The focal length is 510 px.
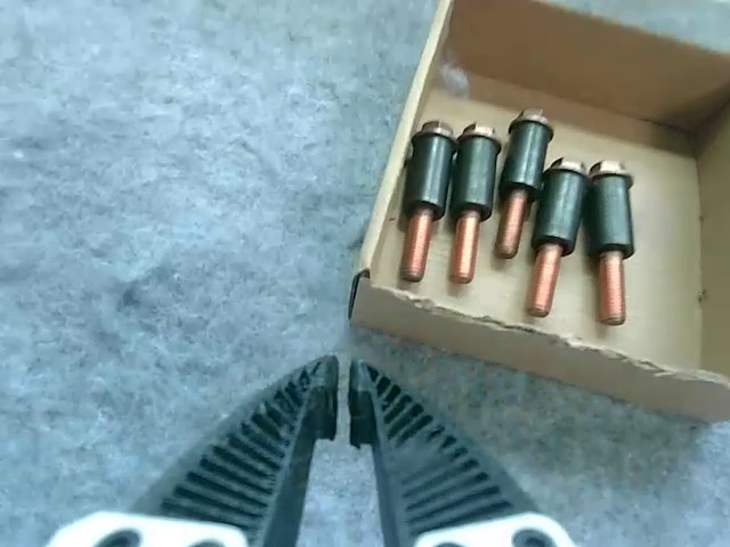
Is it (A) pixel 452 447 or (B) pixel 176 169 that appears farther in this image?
(B) pixel 176 169

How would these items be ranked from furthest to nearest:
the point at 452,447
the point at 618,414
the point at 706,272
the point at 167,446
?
the point at 706,272 → the point at 618,414 → the point at 167,446 → the point at 452,447

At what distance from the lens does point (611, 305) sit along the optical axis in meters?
0.205

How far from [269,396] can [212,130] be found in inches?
6.14

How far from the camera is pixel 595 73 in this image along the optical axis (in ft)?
0.805

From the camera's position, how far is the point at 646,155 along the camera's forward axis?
0.826ft

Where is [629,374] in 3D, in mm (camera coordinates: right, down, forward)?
(82, 33, 169)

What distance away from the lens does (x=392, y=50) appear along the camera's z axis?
0.866ft

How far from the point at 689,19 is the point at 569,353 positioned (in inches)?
9.98

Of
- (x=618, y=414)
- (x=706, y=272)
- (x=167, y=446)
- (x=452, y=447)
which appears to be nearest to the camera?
(x=452, y=447)

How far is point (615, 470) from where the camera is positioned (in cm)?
19.0

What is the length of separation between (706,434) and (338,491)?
0.470 ft

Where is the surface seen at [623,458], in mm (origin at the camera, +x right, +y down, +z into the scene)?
(91, 69, 192)

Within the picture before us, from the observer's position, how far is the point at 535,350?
0.171 metres

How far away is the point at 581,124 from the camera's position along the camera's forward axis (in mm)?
255

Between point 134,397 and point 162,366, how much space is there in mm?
13

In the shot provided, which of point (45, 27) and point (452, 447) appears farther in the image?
point (45, 27)

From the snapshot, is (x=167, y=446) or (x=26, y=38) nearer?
(x=167, y=446)

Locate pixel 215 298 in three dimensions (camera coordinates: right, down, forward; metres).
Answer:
(-0.063, 0.009, 0.198)

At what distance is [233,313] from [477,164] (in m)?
0.117

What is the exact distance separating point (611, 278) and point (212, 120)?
0.605 feet

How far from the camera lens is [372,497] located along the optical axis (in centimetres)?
17.6

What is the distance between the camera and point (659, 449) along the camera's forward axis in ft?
0.641
